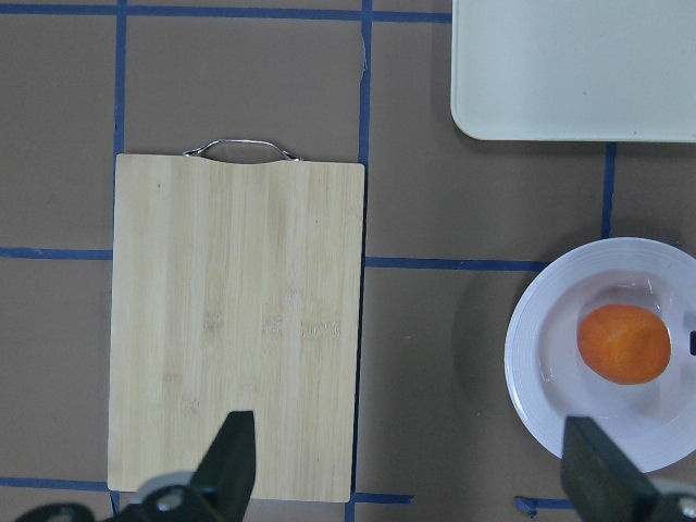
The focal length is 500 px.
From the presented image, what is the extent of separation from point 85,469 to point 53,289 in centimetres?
18.9

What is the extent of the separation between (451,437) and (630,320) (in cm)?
20.3

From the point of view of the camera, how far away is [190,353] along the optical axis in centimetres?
50.1

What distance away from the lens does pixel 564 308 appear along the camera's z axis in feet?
1.589

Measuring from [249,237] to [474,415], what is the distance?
288mm

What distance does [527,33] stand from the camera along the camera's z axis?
49.0 centimetres

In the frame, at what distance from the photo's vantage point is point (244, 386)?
50.0 centimetres

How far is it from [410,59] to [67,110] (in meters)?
0.346

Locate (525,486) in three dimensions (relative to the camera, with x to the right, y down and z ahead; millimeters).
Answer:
(178, 227, 512)

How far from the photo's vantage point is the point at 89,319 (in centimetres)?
51.4

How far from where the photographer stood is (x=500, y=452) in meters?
0.511

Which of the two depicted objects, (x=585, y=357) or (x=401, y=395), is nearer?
(x=585, y=357)

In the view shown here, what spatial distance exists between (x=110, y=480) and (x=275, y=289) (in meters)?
0.258

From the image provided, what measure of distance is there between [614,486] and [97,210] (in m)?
0.516

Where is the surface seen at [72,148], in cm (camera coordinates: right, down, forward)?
(-28.0, -11.6, 50.7)

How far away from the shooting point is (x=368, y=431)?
51.2 cm

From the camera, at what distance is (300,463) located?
1.644 feet

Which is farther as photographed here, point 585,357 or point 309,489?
point 309,489

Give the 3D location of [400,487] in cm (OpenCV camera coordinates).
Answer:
(5.1, 22.9, 51.4)

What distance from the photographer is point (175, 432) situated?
0.505m
